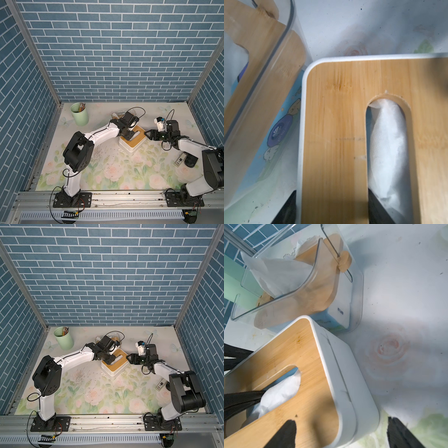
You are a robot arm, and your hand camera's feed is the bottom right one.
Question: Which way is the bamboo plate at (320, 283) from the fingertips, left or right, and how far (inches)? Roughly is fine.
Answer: 1 in to the left, approximately.

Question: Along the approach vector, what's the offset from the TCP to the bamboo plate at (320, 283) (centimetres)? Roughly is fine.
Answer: 11 cm.

